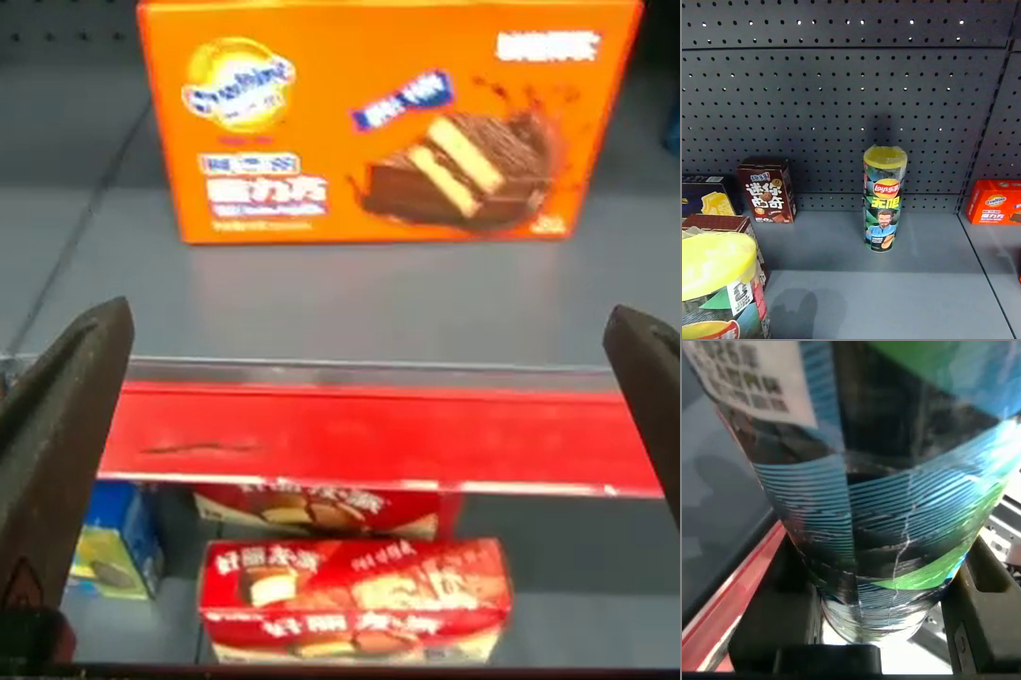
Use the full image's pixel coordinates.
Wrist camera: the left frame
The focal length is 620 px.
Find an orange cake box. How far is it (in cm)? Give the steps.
Pixel: (388, 116)
Opposite edges: (160, 121), (605, 121)
Size in the image = 605 − 160 = 445 px
True size ≈ 17.3 cm
Distance from the camera = focal length × true size / size in the image = 620 × 17.3 / 445 = 24.1 cm
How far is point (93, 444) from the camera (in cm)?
10.2
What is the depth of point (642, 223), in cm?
28.1
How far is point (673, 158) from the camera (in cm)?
32.3
